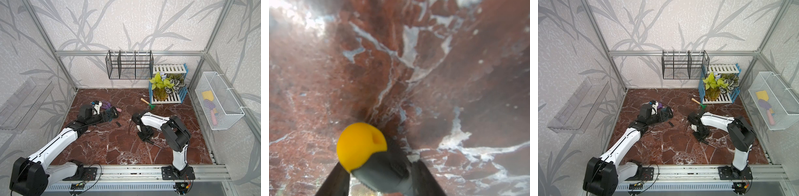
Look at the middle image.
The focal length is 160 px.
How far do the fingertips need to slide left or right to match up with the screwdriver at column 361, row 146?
1 cm left.
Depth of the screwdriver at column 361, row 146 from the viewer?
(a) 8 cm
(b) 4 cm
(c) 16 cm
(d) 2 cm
a
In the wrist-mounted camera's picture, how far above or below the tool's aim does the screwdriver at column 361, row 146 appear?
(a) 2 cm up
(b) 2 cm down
a
